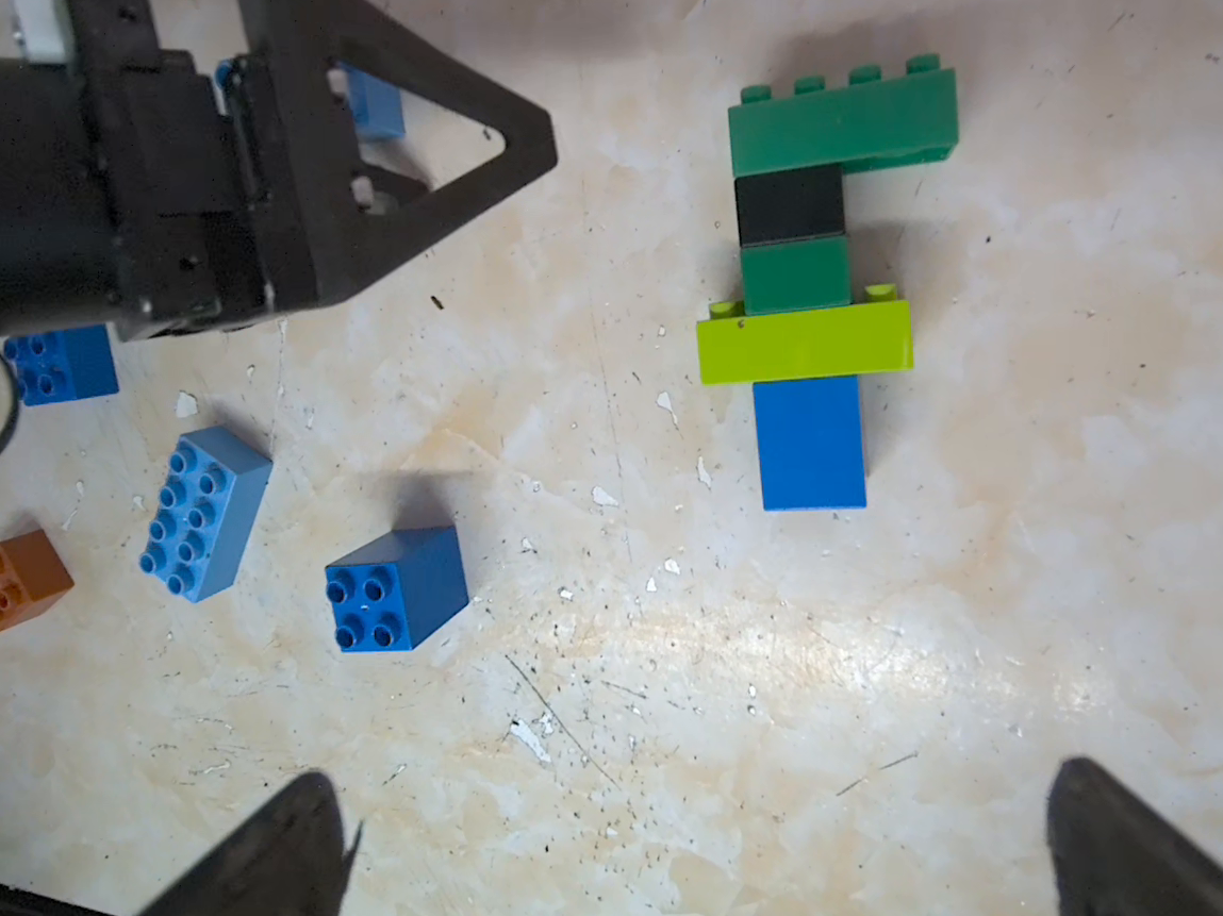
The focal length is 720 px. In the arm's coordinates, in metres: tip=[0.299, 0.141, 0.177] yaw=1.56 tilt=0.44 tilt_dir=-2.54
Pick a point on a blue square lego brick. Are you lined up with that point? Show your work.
Blue square lego brick: at (392, 584)
Spot straight below the gripper: (818, 502)
Offset right in the picture ≈ -0.147 m
Offset up in the picture ≈ -0.029 m
Picture right, in the arm's axes = (cos(yaw), sin(yaw)) = (cos(1.56), sin(1.56)) = (0.011, 1.000)
Picture up, in the arm's axes = (-sin(yaw), cos(yaw)) = (-1.000, 0.011)
Move = offset right * picture right + offset up * picture up = -0.147 * (0.011, 1.000) + (-0.029) * (-1.000, 0.011) = (0.027, -0.147) m
Target = tip + move = (0.299, 0.141) + (0.027, -0.147) = (0.326, -0.006) m
Length of the move = sqrt(0.027^2 + (-0.147)^2) = 0.149 m
Lined up (within 0.02 m)? 0.149 >= 0.02, so no
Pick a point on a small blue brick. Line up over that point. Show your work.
Small blue brick: at (59, 362)
Spot straight below the gripper: (818, 502)
Offset right in the picture ≈ -0.323 m
Offset up in the picture ≈ 0.041 m
Picture right, in the arm's axes = (cos(yaw), sin(yaw)) = (cos(1.56), sin(1.56)) = (0.011, 1.000)
Picture up, in the arm's axes = (-sin(yaw), cos(yaw)) = (-1.000, 0.011)
Move = offset right * picture right + offset up * picture up = -0.323 * (0.011, 1.000) + 0.041 * (-1.000, 0.011) = (-0.045, -0.323) m
Target = tip + move = (0.299, 0.141) + (-0.045, -0.323) = (0.254, -0.182) m
Length of the move = sqrt((-0.045)^2 + (-0.323)^2) = 0.326 m
Lined up before moving (within 0.02 m)? 0.326 >= 0.02, so no
